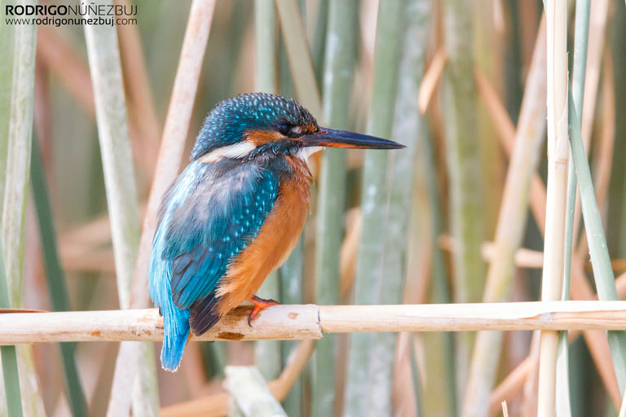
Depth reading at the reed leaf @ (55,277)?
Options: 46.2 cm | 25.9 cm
46.2 cm
